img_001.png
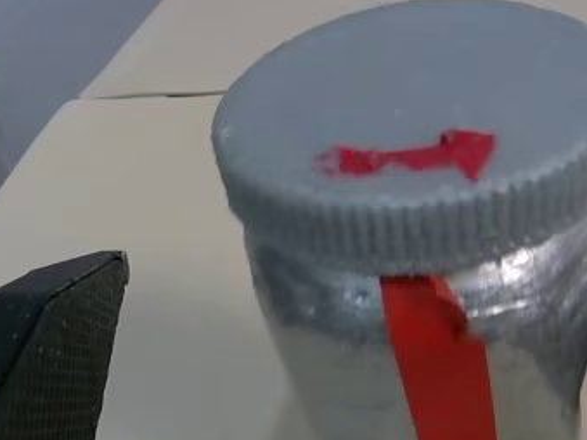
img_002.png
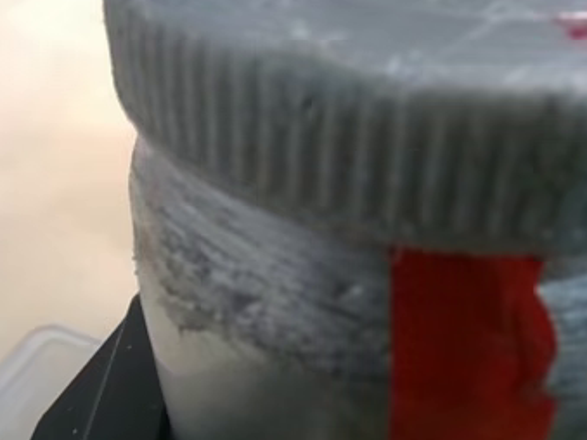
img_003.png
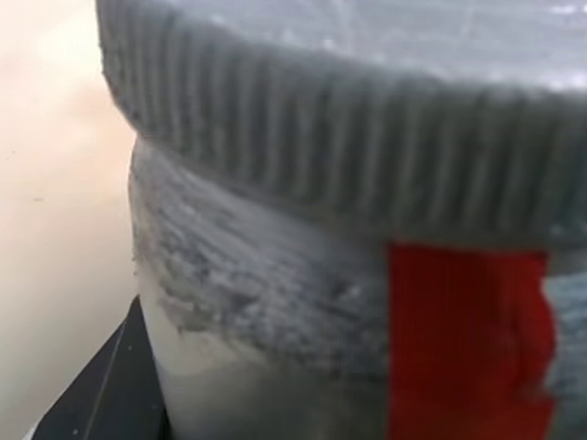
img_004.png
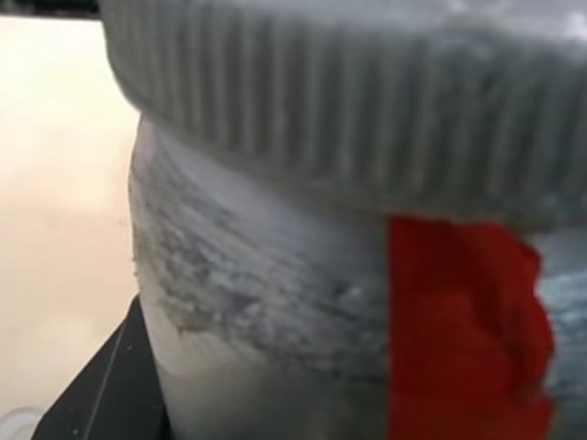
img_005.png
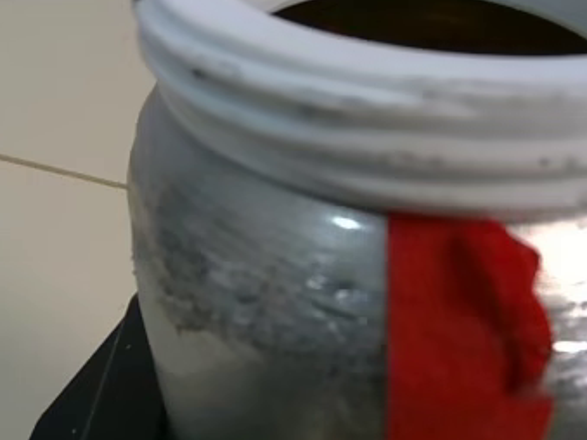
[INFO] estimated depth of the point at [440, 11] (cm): 6.6
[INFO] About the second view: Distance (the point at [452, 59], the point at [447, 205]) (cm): 1.0
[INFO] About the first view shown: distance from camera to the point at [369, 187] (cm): 6.5
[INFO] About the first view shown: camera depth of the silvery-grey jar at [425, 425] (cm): 7.6
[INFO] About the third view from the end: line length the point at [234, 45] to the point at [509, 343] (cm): 3.3
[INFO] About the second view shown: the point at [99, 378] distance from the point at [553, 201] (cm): 4.5
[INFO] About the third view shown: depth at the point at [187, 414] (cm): 6.0
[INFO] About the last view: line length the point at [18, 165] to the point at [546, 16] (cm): 23.4
